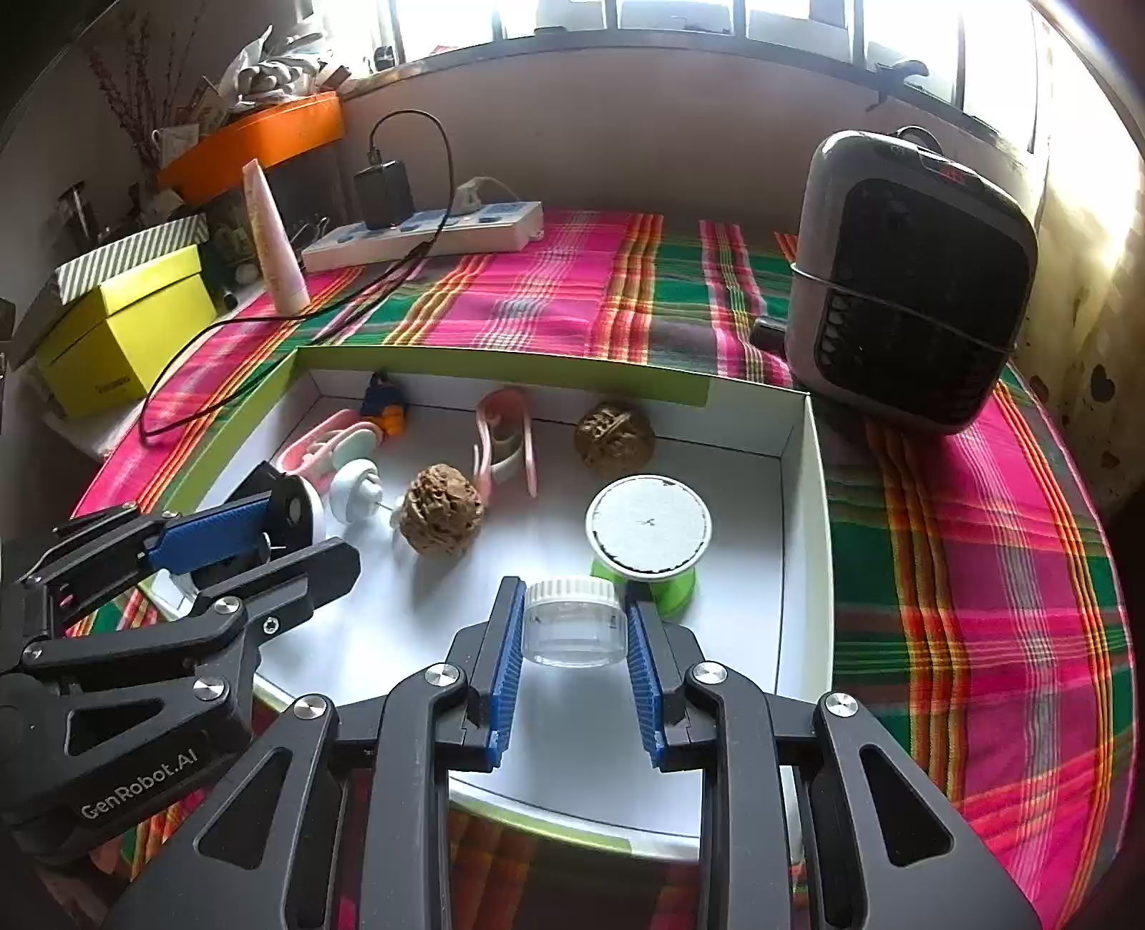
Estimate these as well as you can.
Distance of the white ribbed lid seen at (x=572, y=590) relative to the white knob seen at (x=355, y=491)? 9.0 cm
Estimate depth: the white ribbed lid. 10.4 cm
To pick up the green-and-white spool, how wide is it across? 3.3 cm
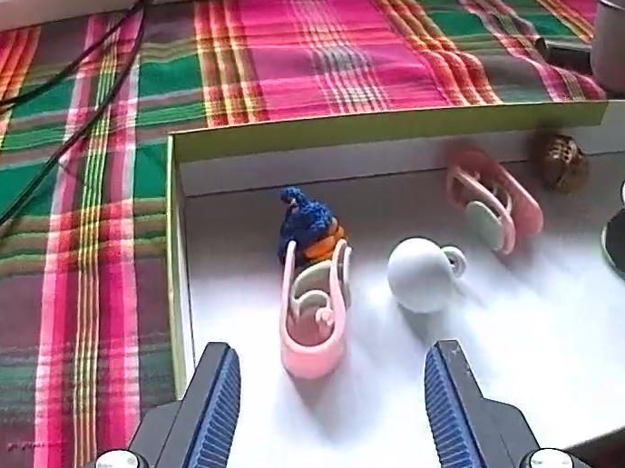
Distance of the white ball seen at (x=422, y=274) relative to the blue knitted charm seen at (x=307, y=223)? 4.5 cm
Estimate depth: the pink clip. 18.2 cm
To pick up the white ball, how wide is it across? 2.5 cm
